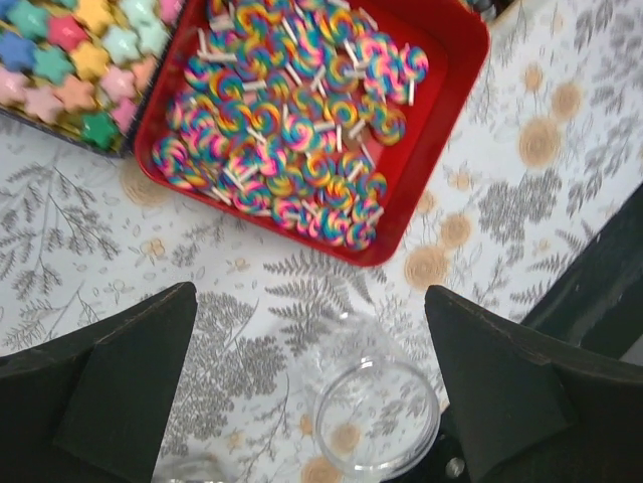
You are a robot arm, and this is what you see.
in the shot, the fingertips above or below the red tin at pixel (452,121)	below
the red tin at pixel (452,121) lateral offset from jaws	9.6 cm to the right
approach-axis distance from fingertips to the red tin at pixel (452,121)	15.8 cm
